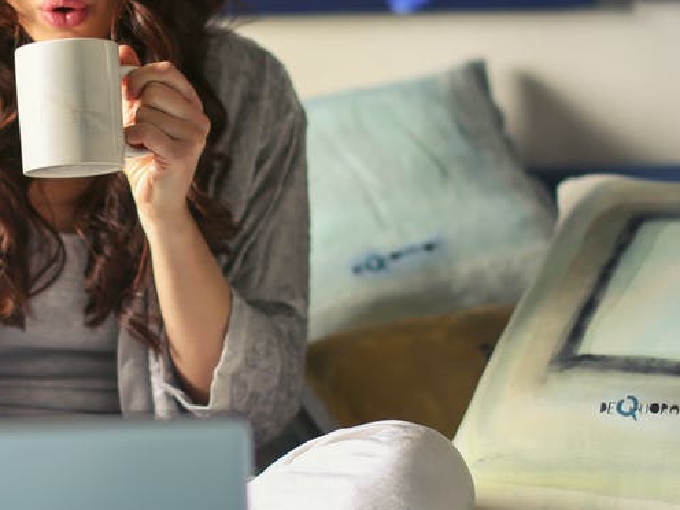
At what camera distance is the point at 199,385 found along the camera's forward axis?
67.8 inches

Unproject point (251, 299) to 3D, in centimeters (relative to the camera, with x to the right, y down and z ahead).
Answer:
(-10, 5, 180)

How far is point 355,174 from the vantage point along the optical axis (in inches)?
85.9

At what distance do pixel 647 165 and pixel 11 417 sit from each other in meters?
1.07

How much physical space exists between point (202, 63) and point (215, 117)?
71 mm

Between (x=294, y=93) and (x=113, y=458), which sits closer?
(x=113, y=458)

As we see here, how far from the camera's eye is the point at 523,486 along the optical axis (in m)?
1.55

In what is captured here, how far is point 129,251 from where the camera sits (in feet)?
5.71

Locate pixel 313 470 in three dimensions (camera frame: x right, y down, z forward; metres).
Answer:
(-0.02, 0.18, 1.34)

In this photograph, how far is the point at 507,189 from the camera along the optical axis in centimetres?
218

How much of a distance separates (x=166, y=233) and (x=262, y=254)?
23cm

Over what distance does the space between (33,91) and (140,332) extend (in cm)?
48

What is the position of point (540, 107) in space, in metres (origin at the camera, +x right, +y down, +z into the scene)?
(0.30, -0.22, 2.44)

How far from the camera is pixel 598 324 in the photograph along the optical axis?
168cm

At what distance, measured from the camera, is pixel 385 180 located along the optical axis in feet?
7.11

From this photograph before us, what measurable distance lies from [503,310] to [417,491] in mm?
697

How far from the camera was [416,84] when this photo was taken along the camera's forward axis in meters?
2.27

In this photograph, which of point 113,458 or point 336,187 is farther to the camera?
point 336,187

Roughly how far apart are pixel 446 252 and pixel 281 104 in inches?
13.5

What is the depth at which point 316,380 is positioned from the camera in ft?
6.33

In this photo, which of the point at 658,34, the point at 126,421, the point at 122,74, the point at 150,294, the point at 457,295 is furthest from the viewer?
the point at 658,34

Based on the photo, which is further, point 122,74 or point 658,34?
point 658,34

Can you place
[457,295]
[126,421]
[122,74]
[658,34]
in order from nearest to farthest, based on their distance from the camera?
[126,421]
[122,74]
[457,295]
[658,34]
